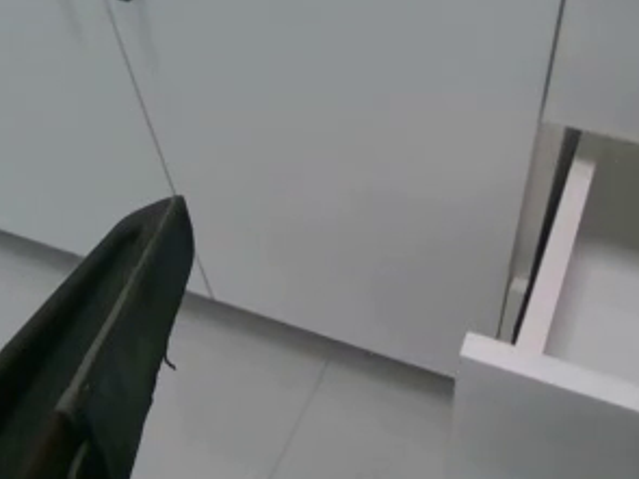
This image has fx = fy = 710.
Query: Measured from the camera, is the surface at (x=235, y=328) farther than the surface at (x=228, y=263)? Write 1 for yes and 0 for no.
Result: 1
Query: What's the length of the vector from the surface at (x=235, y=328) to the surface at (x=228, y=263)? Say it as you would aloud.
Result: twenty-one centimetres
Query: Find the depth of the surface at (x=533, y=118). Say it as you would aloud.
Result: fifty centimetres
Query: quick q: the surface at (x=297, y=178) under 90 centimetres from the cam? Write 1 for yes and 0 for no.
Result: 1
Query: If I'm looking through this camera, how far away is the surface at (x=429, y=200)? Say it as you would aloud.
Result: sixty-one centimetres
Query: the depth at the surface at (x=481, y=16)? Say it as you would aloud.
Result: forty-six centimetres
